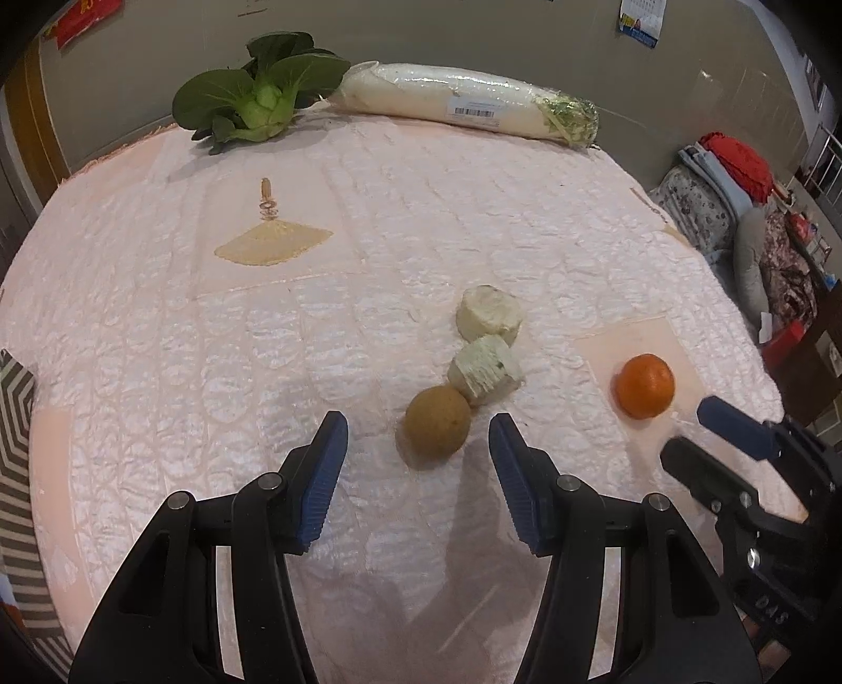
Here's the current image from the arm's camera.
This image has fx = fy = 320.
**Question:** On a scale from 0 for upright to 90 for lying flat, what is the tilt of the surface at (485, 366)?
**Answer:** ~67 deg

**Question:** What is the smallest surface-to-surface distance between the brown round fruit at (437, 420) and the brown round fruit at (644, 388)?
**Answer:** ~88 mm

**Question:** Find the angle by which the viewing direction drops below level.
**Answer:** ~59 deg

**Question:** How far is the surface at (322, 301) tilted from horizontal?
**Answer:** ~0 deg

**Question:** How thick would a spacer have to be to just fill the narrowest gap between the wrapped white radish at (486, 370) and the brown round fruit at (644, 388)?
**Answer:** ~64 mm

